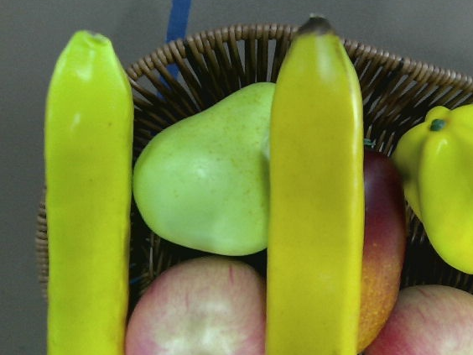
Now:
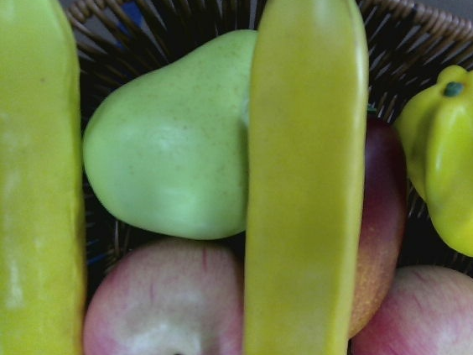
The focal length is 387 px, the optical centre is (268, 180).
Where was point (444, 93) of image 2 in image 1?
[431, 128]
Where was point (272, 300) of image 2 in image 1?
[290, 300]
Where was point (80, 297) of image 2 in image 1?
[124, 307]
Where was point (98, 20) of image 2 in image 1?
[147, 78]
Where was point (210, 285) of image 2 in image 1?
[236, 295]
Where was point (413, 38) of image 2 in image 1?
[403, 85]
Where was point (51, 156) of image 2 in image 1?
[111, 184]
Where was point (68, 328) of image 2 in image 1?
[114, 334]
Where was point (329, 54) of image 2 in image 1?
[330, 99]
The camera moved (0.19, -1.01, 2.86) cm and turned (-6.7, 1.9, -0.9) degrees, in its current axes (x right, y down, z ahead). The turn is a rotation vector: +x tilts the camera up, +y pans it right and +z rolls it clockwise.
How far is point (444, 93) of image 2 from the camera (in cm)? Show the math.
Match in image 1: (431, 128)
Lens distortion: small
Corrected for the turn = (431, 128) rotated by (6.7, -1.9, 0.9) degrees = (421, 85)
Parallax in x = 421 − 444 = -23 px
Pixels from centre = 421 − 268 = 153 px
Depth = (focal length × move right − pixels from centre × move ahead) / parallax = (387 × 0.19 − 153 × 2.86) / (-23) = (73.53 − 437.58) / (-23) = -364.05 / (-23) = 15.8 cm
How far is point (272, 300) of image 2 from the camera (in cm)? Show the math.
Match in image 1: (290, 300)
Lens distortion: small
Corrected for the turn = (290, 300) rotated by (6.7, -1.9, 0.9) degrees = (275, 252)
Parallax in y = 252 − 300 = -48 px
Pixels from centre = 252 − 180 = 72 px
Depth = (focal length × move down − pixels from centre × move ahead) / parallax = (387 × (-1.01) − 72 × 2.86) / (-48) = (-390.87 − 205.92) / (-48) = -596.79 / (-48) = 12.4 cm
